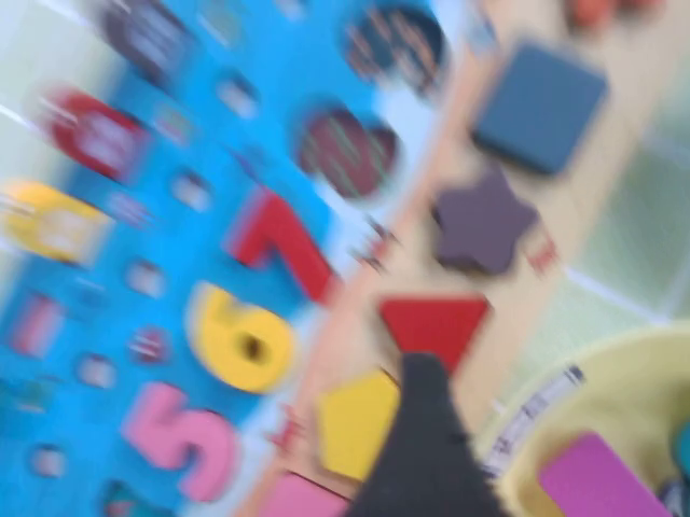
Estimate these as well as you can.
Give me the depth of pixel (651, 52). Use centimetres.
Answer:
About 22.1 cm
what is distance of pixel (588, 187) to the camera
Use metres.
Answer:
About 0.221 m
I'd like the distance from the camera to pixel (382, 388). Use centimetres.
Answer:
About 22.5 cm
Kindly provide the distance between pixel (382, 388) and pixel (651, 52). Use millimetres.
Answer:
About 145 mm
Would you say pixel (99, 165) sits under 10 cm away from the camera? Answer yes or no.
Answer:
No
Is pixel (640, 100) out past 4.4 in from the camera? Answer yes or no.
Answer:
Yes
